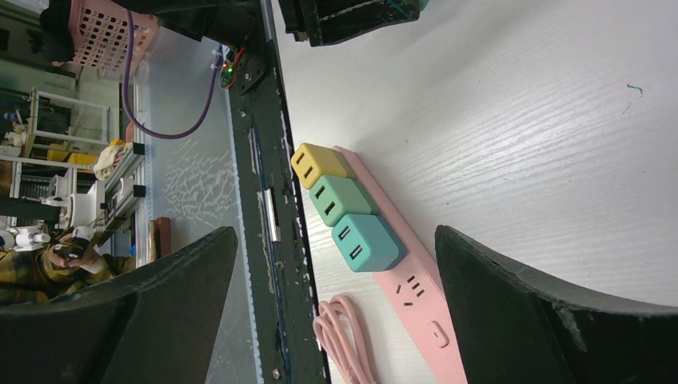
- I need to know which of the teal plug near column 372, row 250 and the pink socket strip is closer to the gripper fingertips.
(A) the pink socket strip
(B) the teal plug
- (B)
